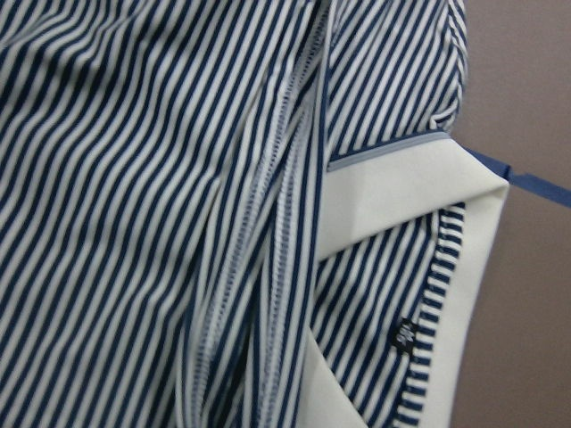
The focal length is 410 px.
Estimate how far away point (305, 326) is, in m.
0.183
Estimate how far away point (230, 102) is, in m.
0.196
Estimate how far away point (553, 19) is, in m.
0.239
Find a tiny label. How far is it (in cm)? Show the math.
Location: (403, 333)
Endpoints: (399, 351), (408, 319)
Size in pixels = sqrt((408 - 399)**2 + (351 - 319)**2) = 33 px
True size ~ 1.5 cm
Depth = focal length * true size / size in pixels = 410 * 1.5 / 33 = 18.6 cm
